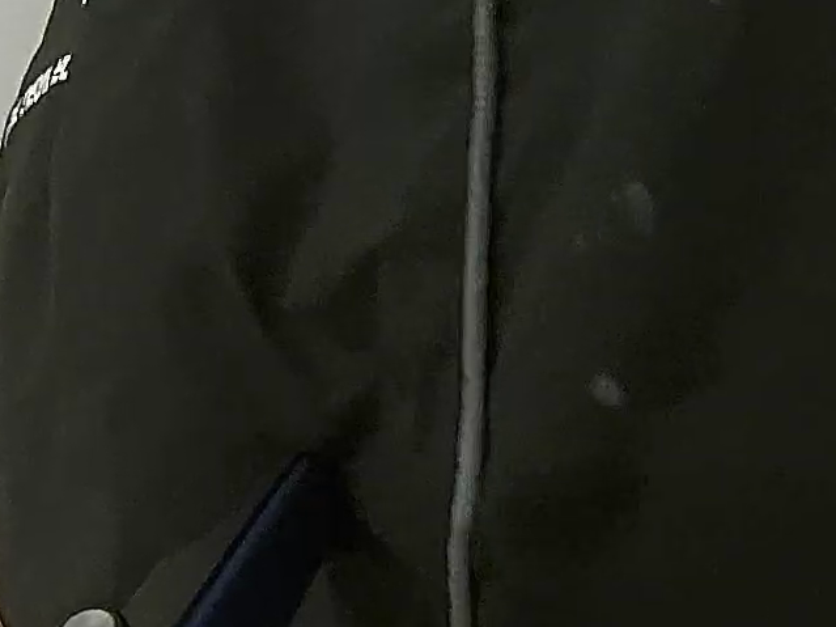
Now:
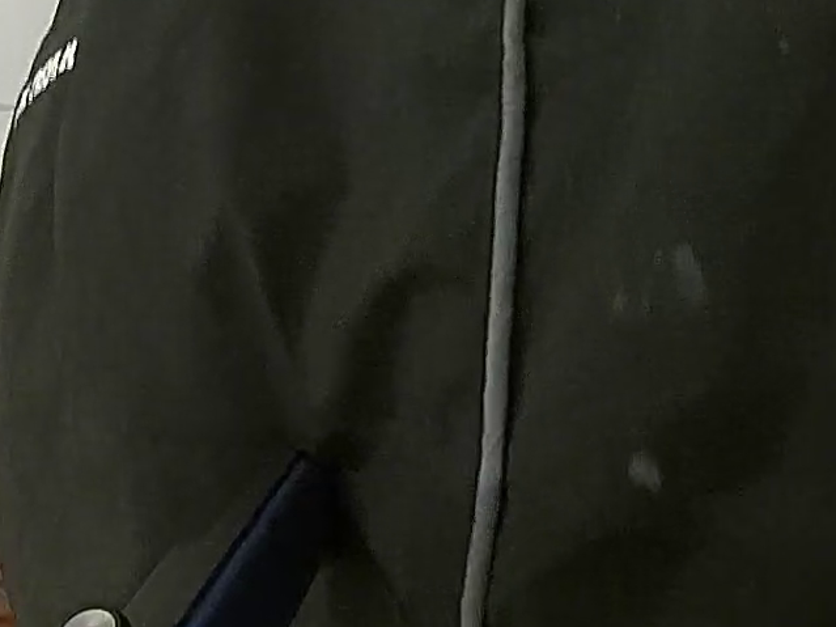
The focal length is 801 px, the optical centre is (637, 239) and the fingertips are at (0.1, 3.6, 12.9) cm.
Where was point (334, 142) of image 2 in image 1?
[315, 137]
